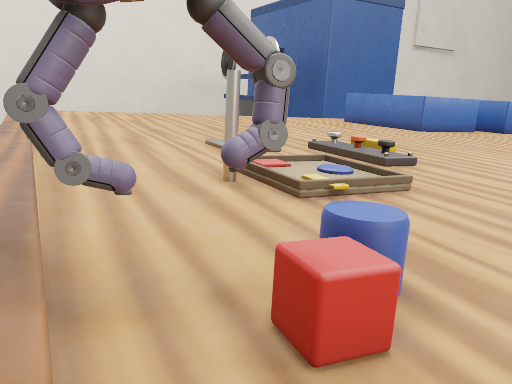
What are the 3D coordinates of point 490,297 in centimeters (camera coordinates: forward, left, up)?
(30.4, -16.3, -7.4)

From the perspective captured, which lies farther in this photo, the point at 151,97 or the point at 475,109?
the point at 151,97

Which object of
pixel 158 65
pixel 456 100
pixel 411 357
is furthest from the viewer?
pixel 158 65

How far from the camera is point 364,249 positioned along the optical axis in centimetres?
23.8

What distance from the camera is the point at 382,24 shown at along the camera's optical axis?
3.421 meters

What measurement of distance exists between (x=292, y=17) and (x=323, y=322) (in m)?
3.768

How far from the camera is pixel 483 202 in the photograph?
60.4 centimetres

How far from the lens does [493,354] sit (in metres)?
0.235

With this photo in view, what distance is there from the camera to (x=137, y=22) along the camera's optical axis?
4.867m

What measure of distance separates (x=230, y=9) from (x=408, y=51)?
722.7cm

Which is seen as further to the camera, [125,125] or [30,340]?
[125,125]

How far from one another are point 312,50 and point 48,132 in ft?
11.282

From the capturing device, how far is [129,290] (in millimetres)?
285

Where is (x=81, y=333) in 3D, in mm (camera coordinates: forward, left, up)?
(233, 93, -75)

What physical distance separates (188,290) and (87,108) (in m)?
4.988

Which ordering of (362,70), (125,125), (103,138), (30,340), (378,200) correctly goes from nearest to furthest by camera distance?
(30,340), (378,200), (103,138), (125,125), (362,70)

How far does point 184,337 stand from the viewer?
23.4cm

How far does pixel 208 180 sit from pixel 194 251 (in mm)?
296

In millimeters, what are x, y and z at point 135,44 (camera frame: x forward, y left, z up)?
(4909, 1354, 1658)

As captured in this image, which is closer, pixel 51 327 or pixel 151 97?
pixel 51 327

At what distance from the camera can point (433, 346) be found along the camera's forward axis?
0.239 m

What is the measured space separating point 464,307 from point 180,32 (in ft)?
17.363

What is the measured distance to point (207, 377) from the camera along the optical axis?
7.98 inches
